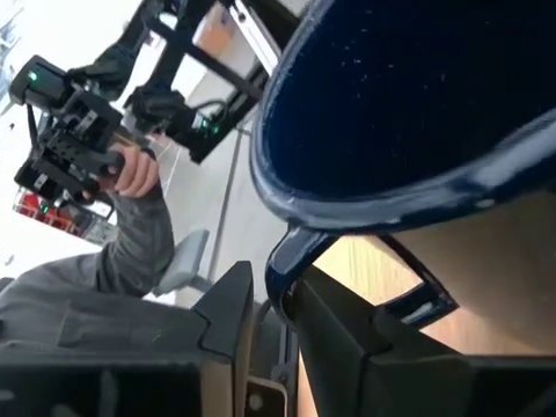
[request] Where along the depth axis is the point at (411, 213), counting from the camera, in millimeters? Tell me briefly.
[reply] Close to 69 millimetres.
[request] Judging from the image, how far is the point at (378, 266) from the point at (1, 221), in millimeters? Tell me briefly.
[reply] About 2623 millimetres apart.
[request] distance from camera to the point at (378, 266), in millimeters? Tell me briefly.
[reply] The depth is 234 millimetres.
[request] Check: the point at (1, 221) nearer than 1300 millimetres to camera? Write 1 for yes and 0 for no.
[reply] 0
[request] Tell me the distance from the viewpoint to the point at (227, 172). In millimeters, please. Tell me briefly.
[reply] It's roughly 2962 millimetres from the lens.
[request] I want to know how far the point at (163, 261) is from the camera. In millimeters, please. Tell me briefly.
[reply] 706 millimetres.
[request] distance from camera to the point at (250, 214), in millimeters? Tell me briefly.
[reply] Depth: 2284 millimetres.
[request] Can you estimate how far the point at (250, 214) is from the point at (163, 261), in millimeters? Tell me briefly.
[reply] Straight line: 1581 millimetres.
